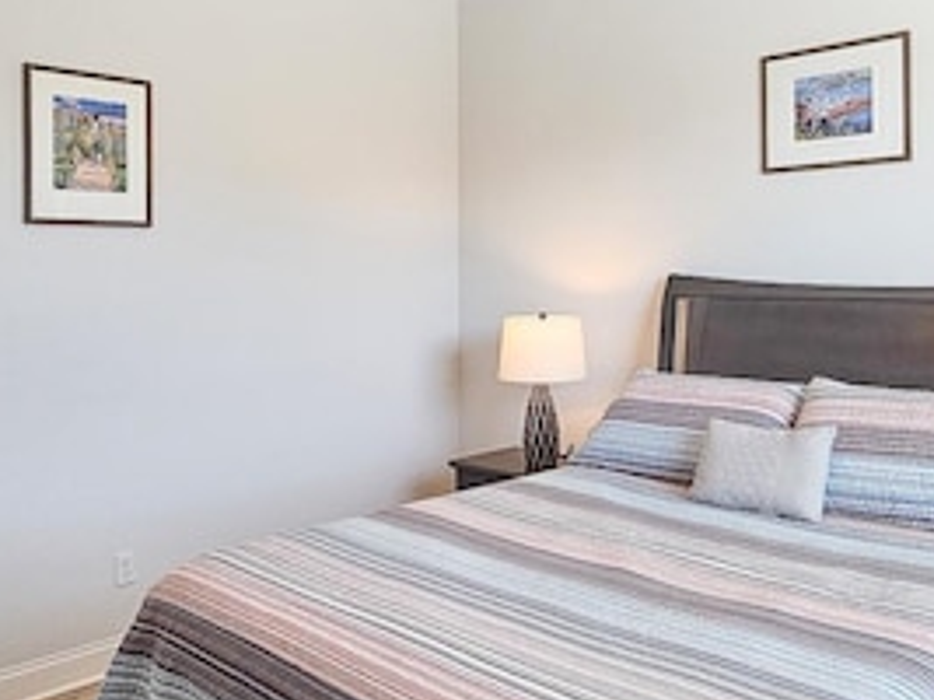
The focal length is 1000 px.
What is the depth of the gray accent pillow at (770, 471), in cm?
256.2
